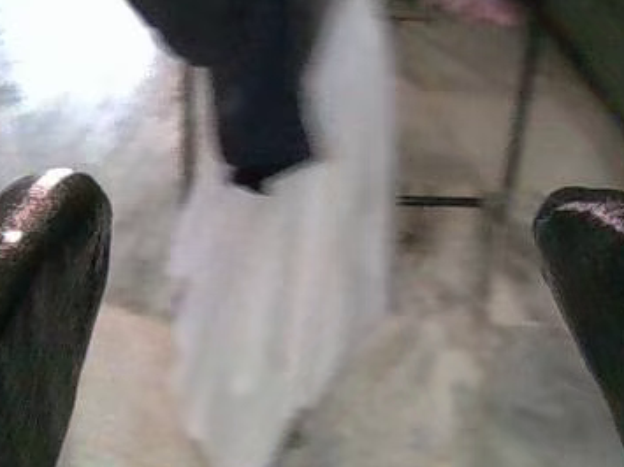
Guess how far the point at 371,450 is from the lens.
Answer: I'd estimate 37.1in.
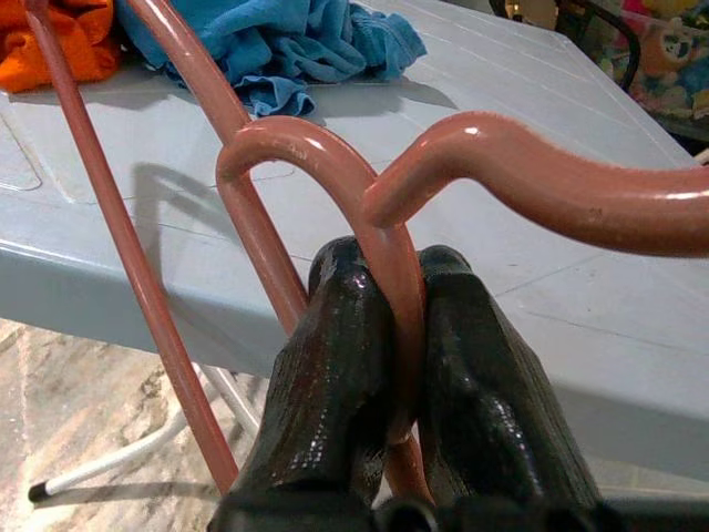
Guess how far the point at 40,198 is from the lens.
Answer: I'd estimate 6.9in.
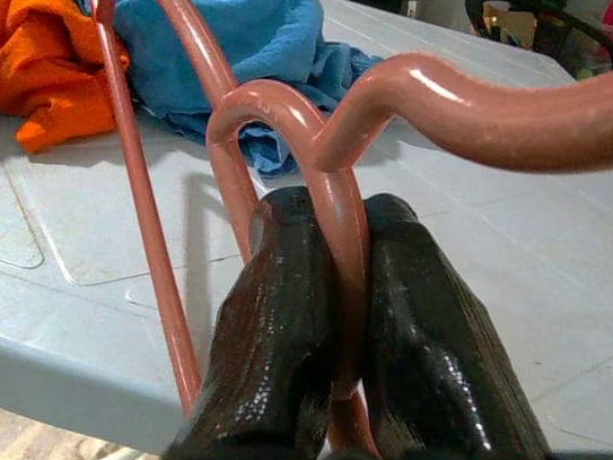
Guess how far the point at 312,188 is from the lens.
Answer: I'd estimate 2.9in.
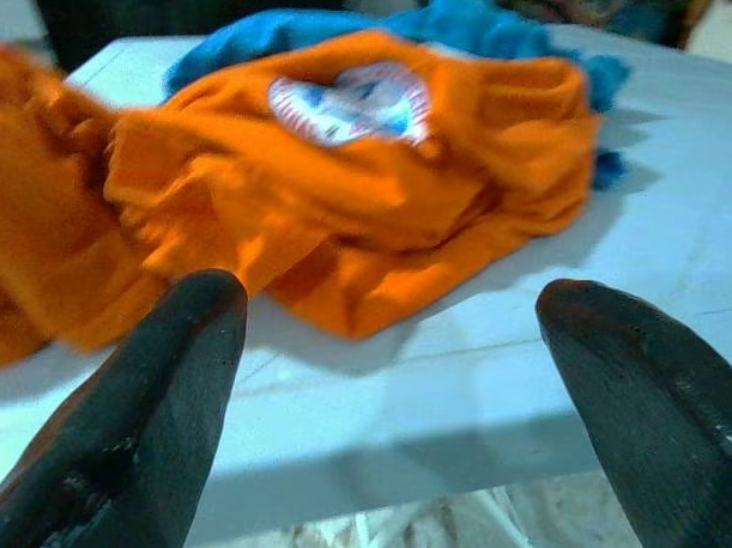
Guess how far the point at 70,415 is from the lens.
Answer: I'd estimate 2.4in.
